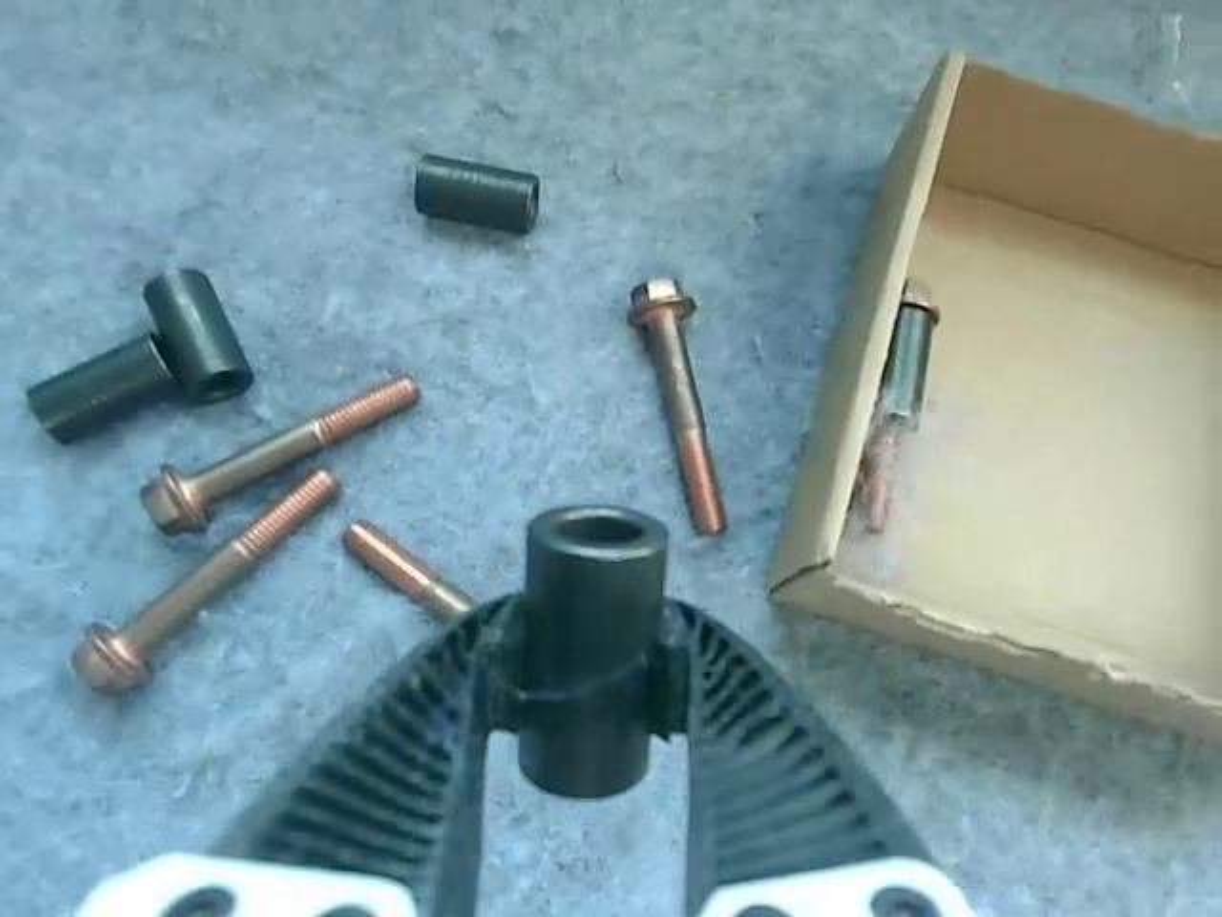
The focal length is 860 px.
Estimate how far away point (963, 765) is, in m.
0.229
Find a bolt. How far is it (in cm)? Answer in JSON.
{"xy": [111, 658], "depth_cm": 20.8}
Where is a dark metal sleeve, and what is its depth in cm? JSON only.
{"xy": [197, 339], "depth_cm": 23.2}
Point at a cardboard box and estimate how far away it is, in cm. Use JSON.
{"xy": [1045, 553], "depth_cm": 24.7}
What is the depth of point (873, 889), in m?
0.074
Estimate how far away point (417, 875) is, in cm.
7.7
